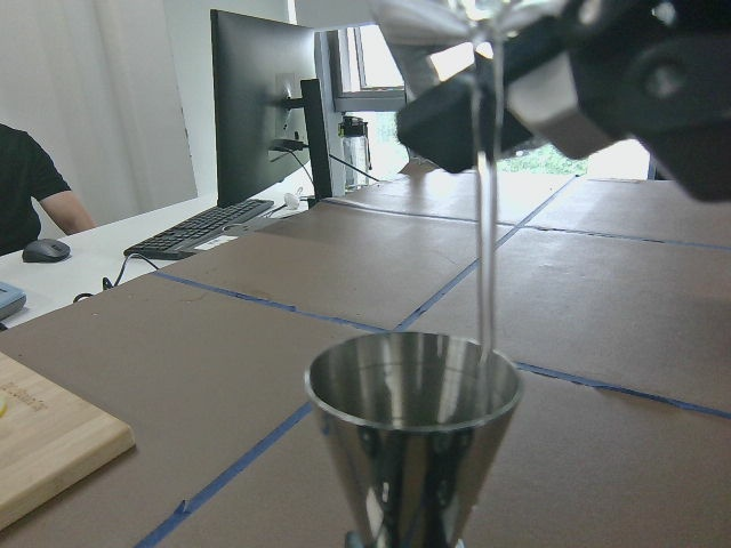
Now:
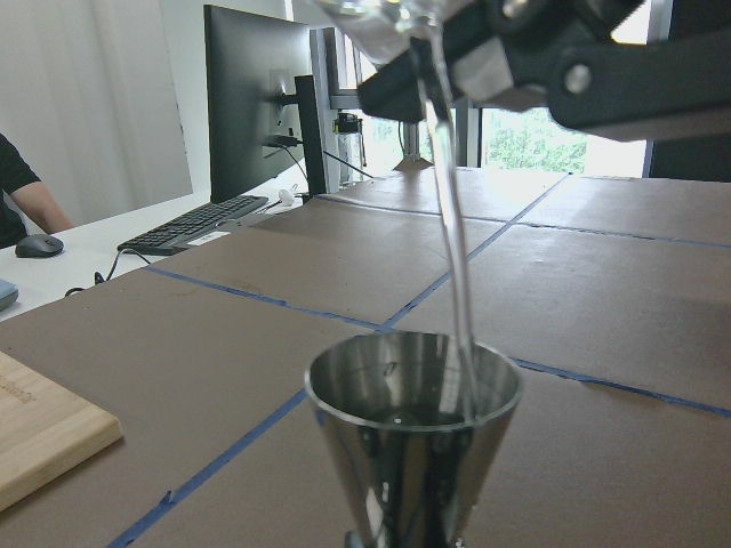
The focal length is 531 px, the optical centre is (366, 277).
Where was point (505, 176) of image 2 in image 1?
[510, 178]
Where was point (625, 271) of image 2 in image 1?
[635, 274]
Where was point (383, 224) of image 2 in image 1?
[390, 228]
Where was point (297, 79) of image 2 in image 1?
[303, 82]
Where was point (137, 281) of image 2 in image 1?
[146, 286]
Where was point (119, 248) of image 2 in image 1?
[126, 253]
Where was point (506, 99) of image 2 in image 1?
moved
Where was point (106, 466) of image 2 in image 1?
[119, 475]
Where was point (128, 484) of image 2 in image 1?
[142, 493]
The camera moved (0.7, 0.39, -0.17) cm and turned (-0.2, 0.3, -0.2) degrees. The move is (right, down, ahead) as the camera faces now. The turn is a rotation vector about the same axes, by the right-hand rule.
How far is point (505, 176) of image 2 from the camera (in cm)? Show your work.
In image 1: (510, 178)
Lens distortion: small
Corrected for the turn = (510, 178) rotated by (0.2, -0.3, 0.2) degrees = (507, 177)
Disparity in x = 507 - 505 = 2 px, too small to triangulate
Depth ≈ 116.5 cm
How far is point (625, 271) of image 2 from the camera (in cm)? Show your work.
In image 1: (635, 274)
Lens distortion: small
Corrected for the turn = (635, 274) rotated by (0.2, -0.3, 0.2) degrees = (632, 273)
Disparity in x = 632 - 625 = 7 px, too small to triangulate
Depth ≈ 64.6 cm
